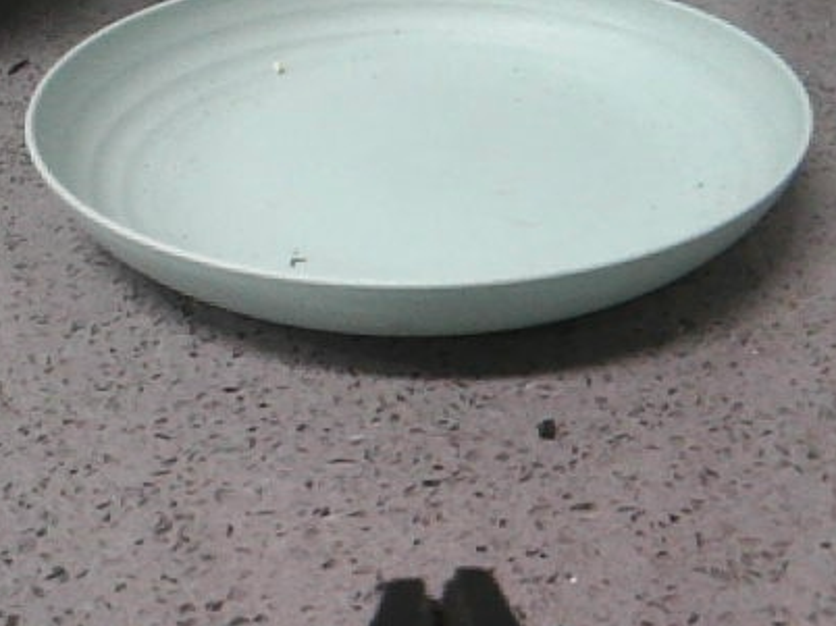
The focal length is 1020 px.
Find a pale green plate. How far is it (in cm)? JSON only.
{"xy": [408, 150], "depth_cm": 29.1}
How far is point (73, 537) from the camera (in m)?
0.180
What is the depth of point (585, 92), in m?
0.322
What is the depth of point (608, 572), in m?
0.174
